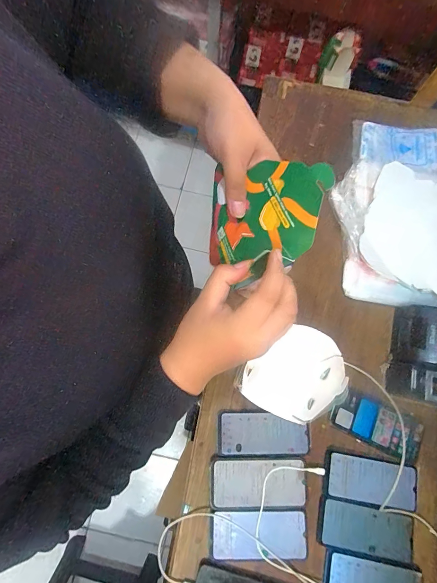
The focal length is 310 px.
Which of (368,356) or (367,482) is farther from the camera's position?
(368,356)

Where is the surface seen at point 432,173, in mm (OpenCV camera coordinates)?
(462, -253, 673)

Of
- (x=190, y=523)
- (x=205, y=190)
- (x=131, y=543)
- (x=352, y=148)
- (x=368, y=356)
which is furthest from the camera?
(x=205, y=190)

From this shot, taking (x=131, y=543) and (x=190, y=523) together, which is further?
(x=131, y=543)

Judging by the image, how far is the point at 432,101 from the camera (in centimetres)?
69.6

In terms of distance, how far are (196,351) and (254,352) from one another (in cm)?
5.1

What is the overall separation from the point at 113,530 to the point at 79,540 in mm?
116

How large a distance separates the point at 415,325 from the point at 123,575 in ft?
3.853

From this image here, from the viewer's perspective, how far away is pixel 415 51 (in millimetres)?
1088

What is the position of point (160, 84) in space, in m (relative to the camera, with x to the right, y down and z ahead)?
(-0.055, -0.195, 0.294)

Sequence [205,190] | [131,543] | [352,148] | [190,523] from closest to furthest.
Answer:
[190,523], [352,148], [131,543], [205,190]

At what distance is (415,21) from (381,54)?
0.894 ft

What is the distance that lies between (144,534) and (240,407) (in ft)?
3.098

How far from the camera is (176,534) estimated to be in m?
0.514

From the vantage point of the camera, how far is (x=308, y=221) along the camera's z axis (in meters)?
0.259

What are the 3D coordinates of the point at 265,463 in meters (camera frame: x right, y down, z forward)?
(0.082, 0.298, 0.543)

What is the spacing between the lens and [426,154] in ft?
2.226

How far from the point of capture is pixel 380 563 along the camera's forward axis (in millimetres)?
507

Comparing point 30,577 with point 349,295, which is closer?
point 349,295

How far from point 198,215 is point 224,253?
122.2 centimetres

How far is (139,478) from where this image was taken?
1.207 meters

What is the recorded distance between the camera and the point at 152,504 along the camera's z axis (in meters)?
1.166

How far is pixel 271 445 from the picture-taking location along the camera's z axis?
55.3 centimetres
